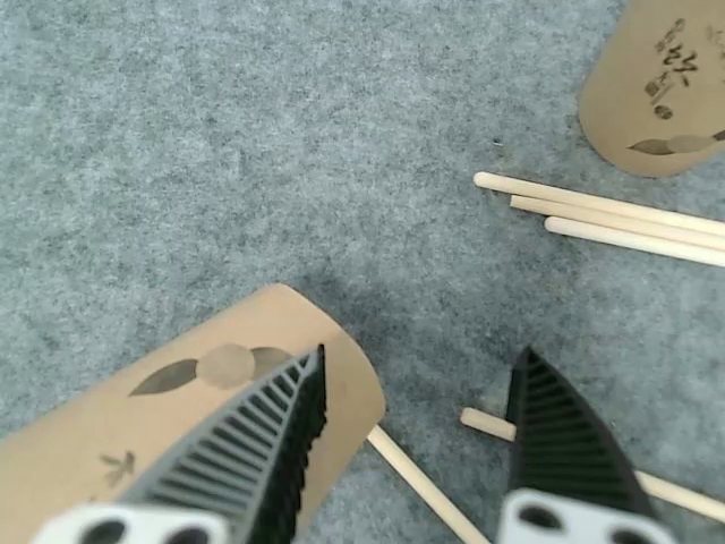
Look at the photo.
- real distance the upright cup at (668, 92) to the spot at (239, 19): 16.4 cm
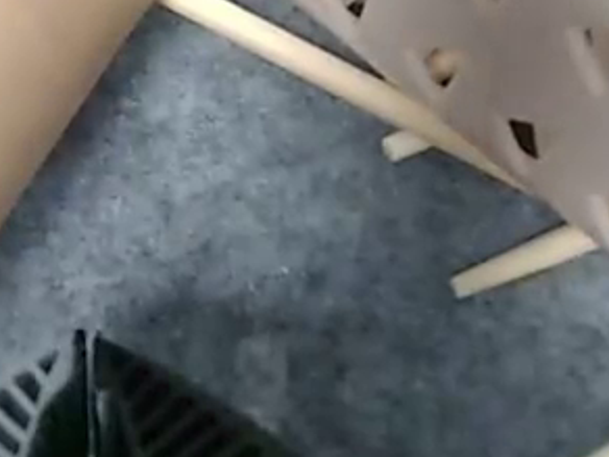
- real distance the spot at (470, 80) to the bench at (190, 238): 5.2 cm
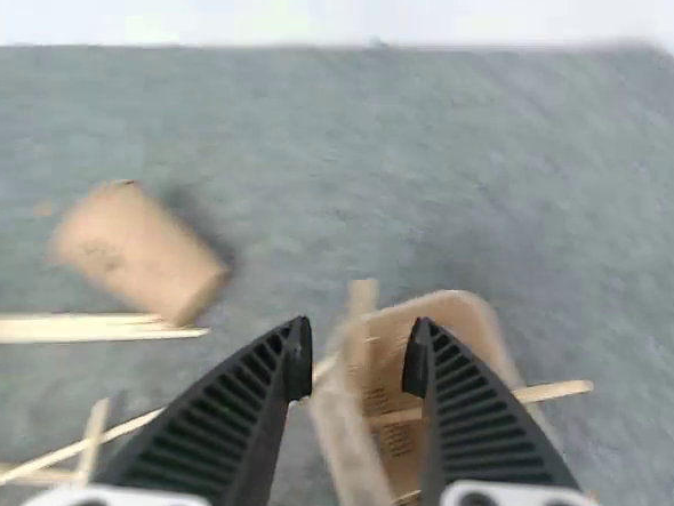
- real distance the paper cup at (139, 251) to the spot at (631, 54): 51.9 cm
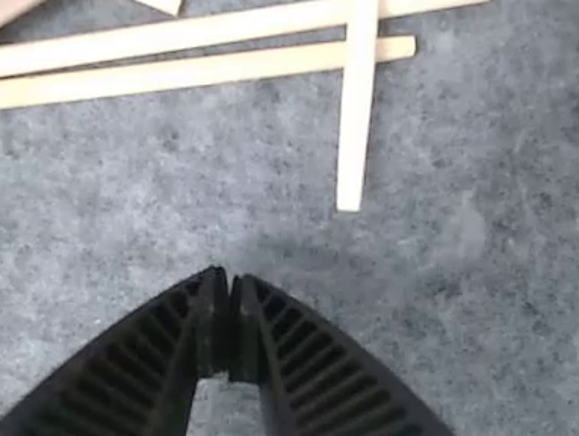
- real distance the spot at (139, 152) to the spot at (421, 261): 6.2 cm
